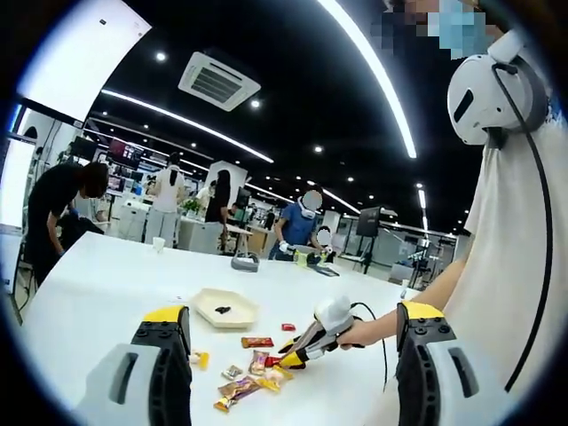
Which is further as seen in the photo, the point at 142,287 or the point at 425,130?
the point at 425,130

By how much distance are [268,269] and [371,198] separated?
5.168 m

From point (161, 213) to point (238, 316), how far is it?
2.066 metres

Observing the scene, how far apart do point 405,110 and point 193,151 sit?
18.451ft

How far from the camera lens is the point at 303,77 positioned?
1823 mm

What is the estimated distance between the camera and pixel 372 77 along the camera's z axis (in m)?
1.501

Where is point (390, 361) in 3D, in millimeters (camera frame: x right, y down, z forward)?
(298, 423, 376)

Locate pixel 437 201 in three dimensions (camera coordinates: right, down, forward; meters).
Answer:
(4.106, -0.475, 4.002)

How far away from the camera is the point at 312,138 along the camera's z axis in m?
3.350

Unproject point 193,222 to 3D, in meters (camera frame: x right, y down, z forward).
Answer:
(-1.500, 0.051, 2.644)

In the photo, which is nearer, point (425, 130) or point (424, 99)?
point (424, 99)

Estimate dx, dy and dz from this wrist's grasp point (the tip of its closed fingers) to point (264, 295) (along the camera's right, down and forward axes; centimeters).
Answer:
(-10.6, 28.0, 64.3)

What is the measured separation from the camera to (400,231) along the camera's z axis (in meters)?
5.347

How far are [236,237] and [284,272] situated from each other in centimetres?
351.8

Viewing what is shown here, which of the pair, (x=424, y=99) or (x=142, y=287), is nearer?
(x=142, y=287)

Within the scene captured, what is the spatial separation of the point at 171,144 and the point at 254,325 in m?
6.050

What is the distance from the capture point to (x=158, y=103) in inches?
98.64

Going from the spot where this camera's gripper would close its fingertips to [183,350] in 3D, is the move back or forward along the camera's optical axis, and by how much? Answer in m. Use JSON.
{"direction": "back", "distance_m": 0.057}

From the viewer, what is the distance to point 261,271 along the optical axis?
44.79 inches

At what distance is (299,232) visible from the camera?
6.331ft

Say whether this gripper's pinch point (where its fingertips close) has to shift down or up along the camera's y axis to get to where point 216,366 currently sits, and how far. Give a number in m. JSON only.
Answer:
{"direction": "down", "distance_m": 0.251}

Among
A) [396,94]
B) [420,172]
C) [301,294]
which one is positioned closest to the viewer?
[301,294]

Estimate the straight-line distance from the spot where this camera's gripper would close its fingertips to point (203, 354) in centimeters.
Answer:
33.5

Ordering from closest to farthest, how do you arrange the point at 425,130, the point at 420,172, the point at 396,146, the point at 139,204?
the point at 425,130 < the point at 139,204 < the point at 396,146 < the point at 420,172

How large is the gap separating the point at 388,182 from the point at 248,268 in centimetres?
426.9

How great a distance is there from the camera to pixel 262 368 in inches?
11.82

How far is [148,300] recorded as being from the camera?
0.394 metres
